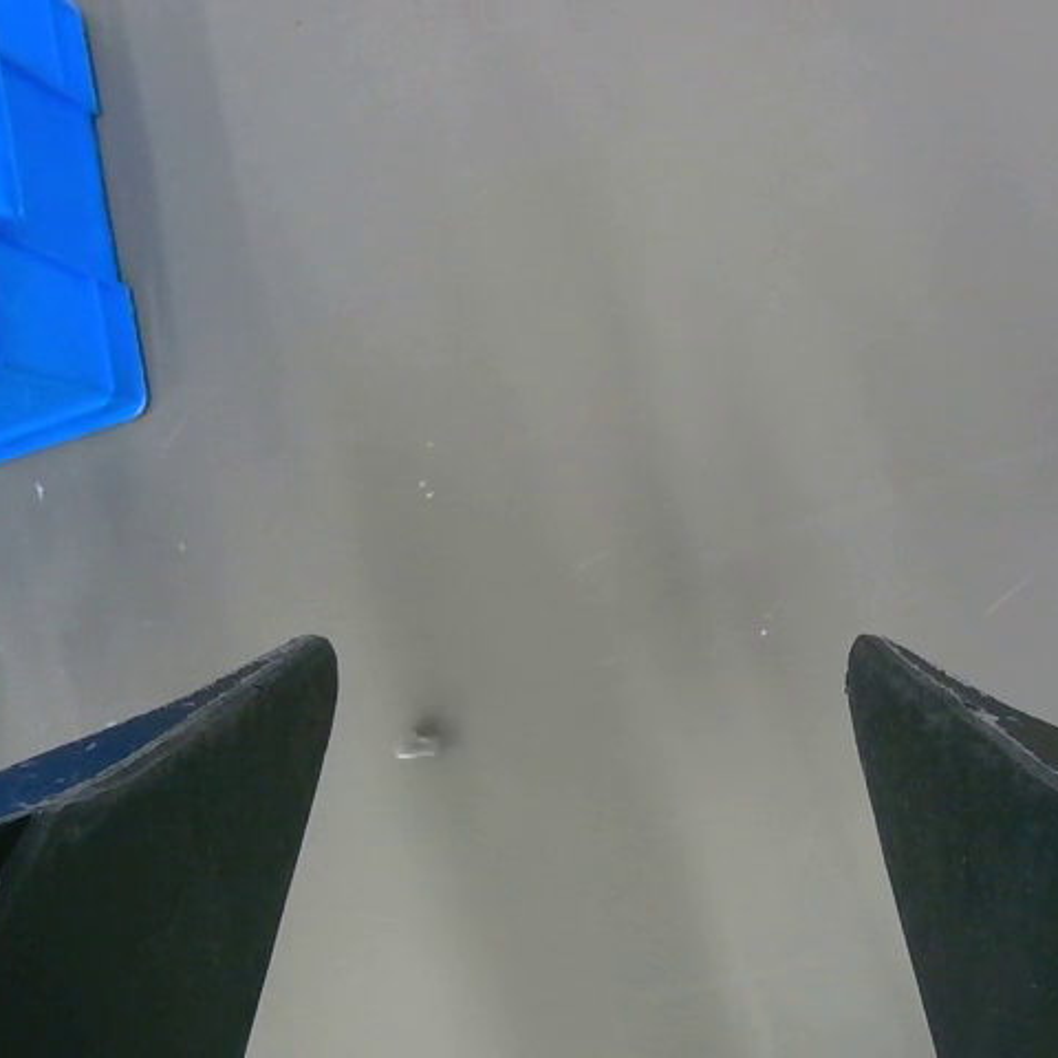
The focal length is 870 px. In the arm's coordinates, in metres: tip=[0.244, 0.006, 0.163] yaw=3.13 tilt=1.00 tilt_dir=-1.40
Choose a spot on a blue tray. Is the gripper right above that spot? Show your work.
Blue tray: pixel (20, 318)
Spot straight below the gripper: (710, 641)
Offset right in the picture ~ -0.231 m
Offset up in the picture ~ 0.110 m
Picture right, in the arm's axes = (cos(yaw), sin(yaw)) = (cos(3.13), sin(3.13)) = (-1.000, 0.012)
Picture up, in the arm's axes = (-sin(yaw), cos(yaw)) = (-0.012, -1.000)
Move = offset right * picture right + offset up * picture up = -0.231 * (-1.000, 0.012) + 0.110 * (-0.012, -1.000) = (0.230, -0.113) m
Goal = tip + move = (0.244, 0.006) + (0.230, -0.113) = (0.474, -0.107) m
Distance to move = sqrt(0.230**2 + (-0.113)**2) = 0.256 m
Lined up (within 0.02 m)? 0.256 >= 0.02, so no
